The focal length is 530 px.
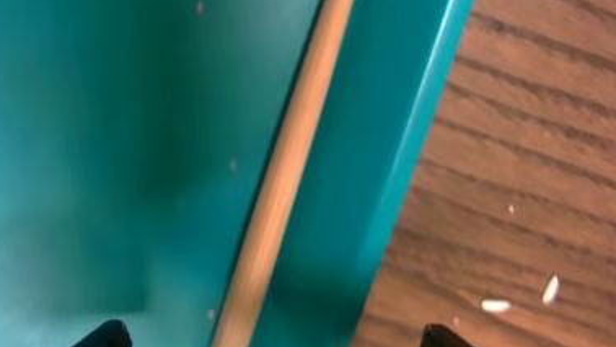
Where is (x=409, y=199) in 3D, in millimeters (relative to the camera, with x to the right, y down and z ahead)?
(22, 6, 117)

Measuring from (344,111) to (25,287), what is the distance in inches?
2.79

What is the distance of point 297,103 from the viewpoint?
0.101 m

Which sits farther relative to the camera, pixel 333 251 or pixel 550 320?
pixel 550 320

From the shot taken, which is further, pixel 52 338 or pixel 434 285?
pixel 434 285

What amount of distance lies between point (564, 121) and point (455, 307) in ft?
0.160

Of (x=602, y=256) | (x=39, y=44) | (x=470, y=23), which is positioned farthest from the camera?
(x=602, y=256)

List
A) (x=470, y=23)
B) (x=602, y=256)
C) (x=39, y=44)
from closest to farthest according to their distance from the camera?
(x=39, y=44) → (x=470, y=23) → (x=602, y=256)

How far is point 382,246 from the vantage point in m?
0.098

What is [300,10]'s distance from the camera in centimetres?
9.9

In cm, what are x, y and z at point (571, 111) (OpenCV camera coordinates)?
(5.8, -1.4, 12.0)

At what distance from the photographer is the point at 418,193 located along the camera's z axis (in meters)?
0.117

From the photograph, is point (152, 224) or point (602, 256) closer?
point (152, 224)

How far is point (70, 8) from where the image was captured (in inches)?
3.50

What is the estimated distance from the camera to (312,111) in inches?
4.00

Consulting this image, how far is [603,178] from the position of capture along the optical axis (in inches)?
5.01

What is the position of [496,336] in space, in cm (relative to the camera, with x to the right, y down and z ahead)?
(4.5, 3.9, 13.2)

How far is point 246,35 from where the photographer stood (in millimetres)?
98

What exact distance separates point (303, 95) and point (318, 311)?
41mm

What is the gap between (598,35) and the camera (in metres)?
0.117

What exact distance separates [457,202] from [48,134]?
0.281 ft

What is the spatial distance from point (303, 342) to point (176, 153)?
1.73 inches

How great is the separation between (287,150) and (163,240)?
0.030 meters
